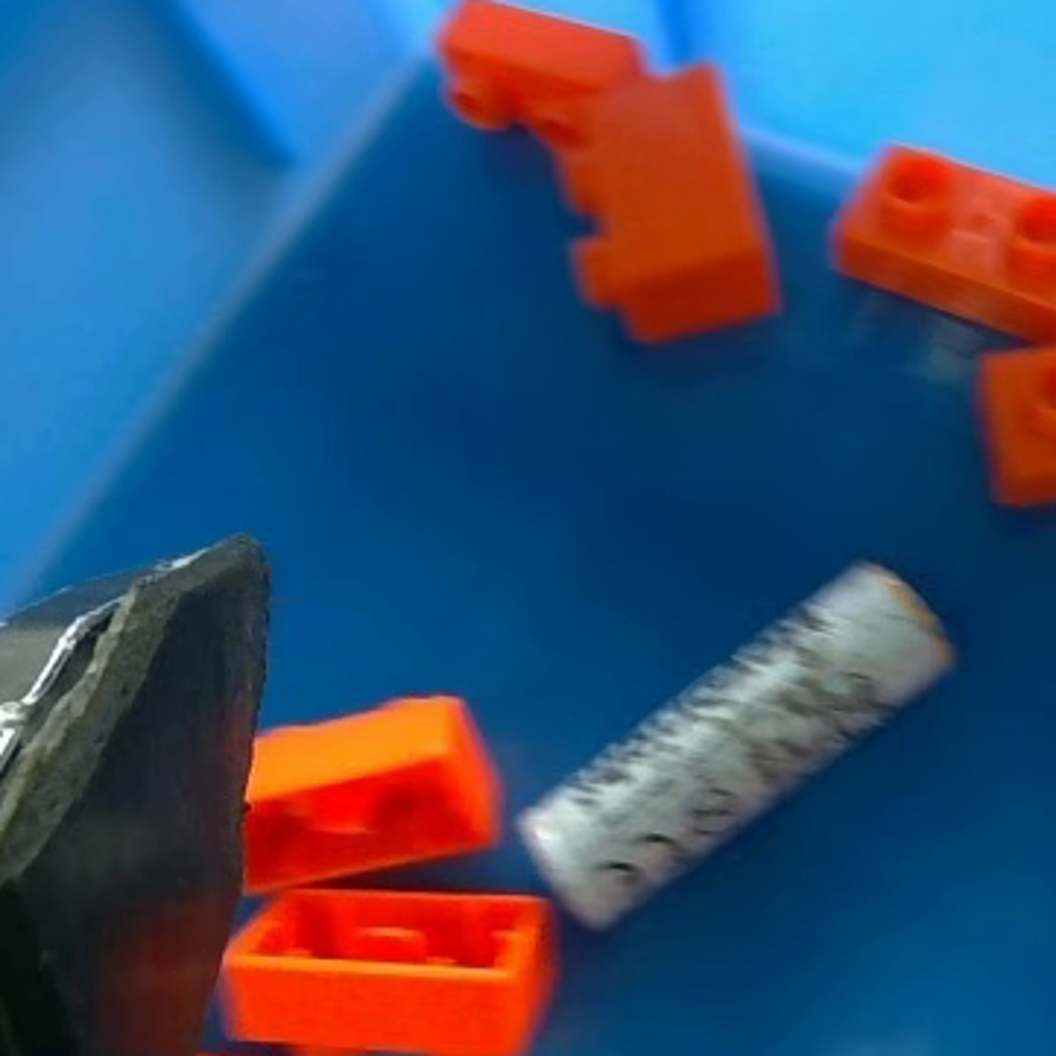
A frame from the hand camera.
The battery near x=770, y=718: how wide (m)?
Just about 0.014 m.
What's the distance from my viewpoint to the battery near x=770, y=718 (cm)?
The depth is 11.6 cm.
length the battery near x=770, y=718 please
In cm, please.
It's about 4.7 cm long.
